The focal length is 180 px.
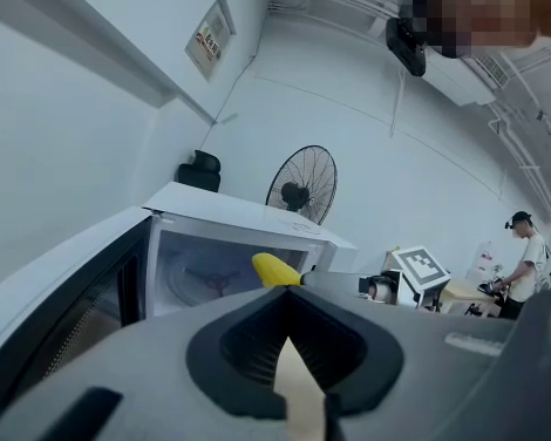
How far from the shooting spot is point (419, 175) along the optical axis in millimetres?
1694

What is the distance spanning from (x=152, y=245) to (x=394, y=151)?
2.219 metres

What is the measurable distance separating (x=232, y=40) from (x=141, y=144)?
1.172m

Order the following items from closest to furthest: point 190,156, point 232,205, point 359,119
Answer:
point 232,205, point 190,156, point 359,119

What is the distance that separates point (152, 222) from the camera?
223mm

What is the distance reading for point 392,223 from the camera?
5.974 ft

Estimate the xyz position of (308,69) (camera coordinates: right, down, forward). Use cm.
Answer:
(34.8, -161.2, 148.2)

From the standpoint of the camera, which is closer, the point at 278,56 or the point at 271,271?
the point at 271,271

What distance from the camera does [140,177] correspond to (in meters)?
1.022

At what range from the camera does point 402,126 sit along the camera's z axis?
158.0cm

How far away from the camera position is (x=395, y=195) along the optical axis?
1.751 metres

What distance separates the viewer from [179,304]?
1.080ft

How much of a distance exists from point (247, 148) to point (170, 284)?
1568 millimetres

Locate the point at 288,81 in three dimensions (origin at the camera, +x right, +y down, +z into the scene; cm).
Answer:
(13.0, -145.5, 152.3)

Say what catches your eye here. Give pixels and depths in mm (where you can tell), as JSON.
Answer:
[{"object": "person", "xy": [524, 256]}, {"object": "corn", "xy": [276, 271], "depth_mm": 232}, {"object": "black fan", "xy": [301, 185], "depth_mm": 1235}]

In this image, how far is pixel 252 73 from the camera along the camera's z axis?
150.5cm

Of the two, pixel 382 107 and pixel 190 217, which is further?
pixel 382 107

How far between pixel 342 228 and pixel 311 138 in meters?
1.002
